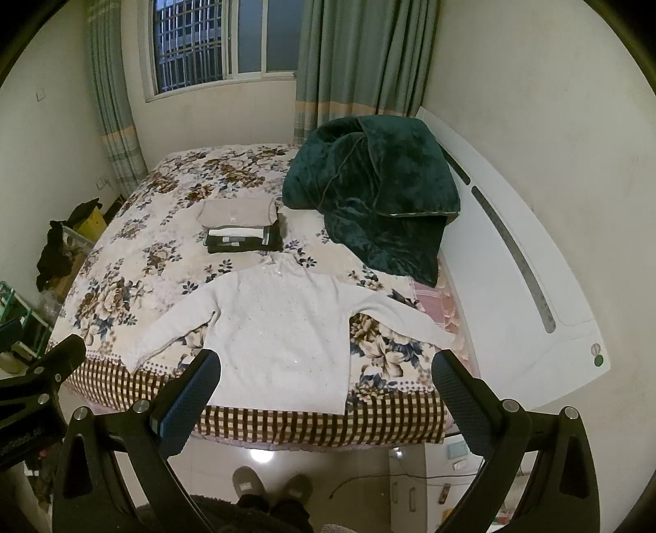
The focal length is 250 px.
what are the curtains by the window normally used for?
blocking light and giving privacy

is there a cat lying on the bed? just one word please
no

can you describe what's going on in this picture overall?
it's a bedroom seen from above the end of a bed, with black gripper arms reaching in from the bottom corners. a white long-sleeved top is spread out flat on a floral bedspread, near a small stack of folded clothes and a bunched-up dark green blanket. there's a window with curtains at the back, and someone's feet show at the bottom.

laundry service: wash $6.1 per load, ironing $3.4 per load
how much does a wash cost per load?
a wash costs $6.1 per load.

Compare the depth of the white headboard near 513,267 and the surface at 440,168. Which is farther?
surface at 440,168

